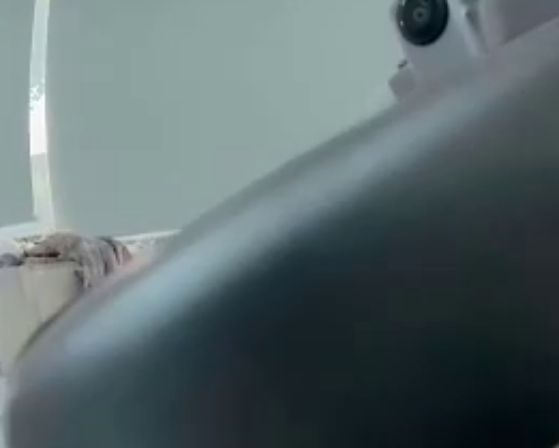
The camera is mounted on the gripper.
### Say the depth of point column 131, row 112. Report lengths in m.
The depth is 0.869 metres.

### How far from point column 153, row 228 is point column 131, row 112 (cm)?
It comes to 34.0 centimetres.

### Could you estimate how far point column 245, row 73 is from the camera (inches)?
It's about 37.1 inches away.

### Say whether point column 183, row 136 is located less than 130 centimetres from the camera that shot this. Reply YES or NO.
YES

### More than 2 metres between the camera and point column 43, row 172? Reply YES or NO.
NO

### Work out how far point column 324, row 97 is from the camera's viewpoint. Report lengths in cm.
I'd estimate 98.6 centimetres.

